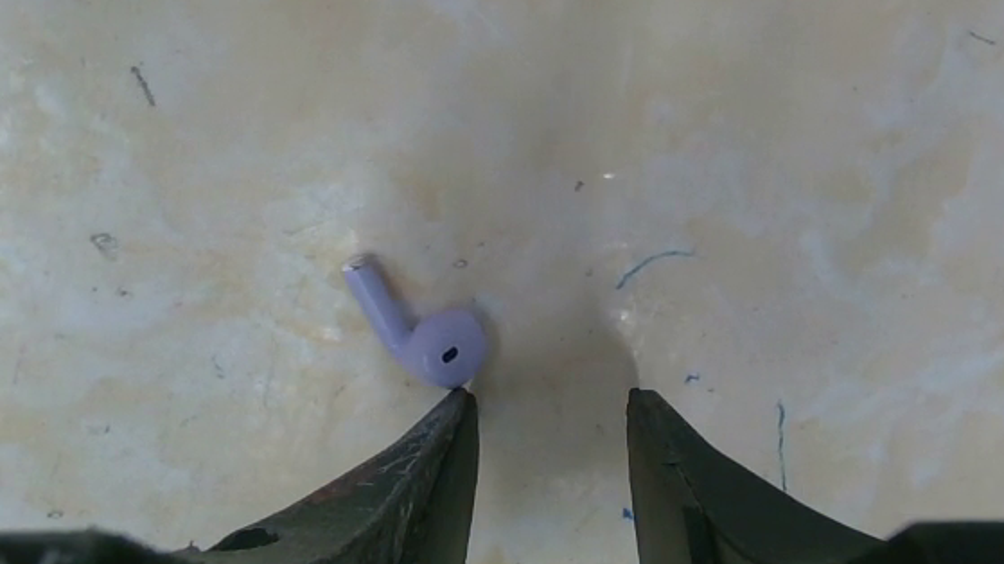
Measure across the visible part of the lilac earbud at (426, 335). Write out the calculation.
Actual size ~ 3.0 cm
Edge pixels: (353, 294), (479, 365)
Apparent size = sqrt((479 - 353)**2 + (365 - 294)**2) = 145 px
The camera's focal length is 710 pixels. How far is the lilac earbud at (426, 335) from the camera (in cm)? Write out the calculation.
Distance from the camera = focal length * actual size / apparent size = 710 * 3.0 / 145 = 14.7 cm
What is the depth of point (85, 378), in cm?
14.0
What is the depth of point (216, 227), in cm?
13.6
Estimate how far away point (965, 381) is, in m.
0.167
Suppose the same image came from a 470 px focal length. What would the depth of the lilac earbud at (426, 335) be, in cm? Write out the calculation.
Distance from the camera = focal length * actual size / apparent size = 470 * 3.0 / 145 = 9.7 cm
